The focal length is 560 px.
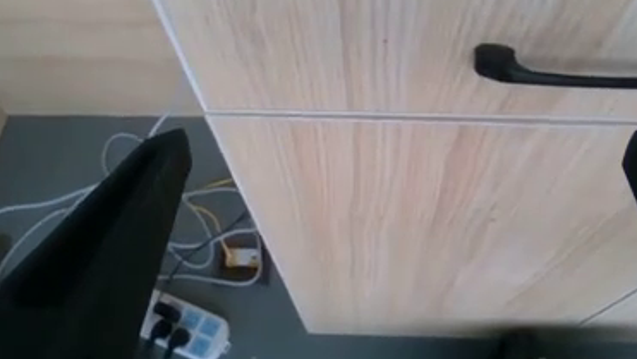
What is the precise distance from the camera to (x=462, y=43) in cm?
28.4

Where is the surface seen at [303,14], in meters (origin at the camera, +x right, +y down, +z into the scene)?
(-0.006, -0.079, 0.274)

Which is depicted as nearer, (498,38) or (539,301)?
(498,38)

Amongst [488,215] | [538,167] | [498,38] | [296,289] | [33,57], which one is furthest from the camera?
[33,57]

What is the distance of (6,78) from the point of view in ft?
3.713

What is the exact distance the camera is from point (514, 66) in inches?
11.10

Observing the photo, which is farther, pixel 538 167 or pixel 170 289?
pixel 170 289

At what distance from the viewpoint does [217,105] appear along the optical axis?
13.94 inches

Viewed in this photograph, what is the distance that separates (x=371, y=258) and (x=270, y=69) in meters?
0.328

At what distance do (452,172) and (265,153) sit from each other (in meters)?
0.137

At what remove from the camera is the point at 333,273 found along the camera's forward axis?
0.656m

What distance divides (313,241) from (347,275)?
119 millimetres

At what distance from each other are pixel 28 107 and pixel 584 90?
3.824ft

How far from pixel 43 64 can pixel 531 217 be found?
37.01 inches

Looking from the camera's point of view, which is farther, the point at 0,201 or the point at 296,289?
the point at 0,201

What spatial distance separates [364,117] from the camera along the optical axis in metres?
0.355

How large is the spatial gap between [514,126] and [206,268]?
81.8 centimetres

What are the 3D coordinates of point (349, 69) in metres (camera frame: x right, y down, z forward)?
(0.018, -0.060, 0.311)

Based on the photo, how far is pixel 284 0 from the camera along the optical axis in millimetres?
267

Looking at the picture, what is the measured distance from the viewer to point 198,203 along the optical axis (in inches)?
44.19

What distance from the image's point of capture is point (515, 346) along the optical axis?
98.2 cm

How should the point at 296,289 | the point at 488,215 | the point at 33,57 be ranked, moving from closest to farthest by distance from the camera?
the point at 488,215
the point at 296,289
the point at 33,57

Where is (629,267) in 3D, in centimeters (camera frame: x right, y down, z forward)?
(34.0, 9.6, 59.4)
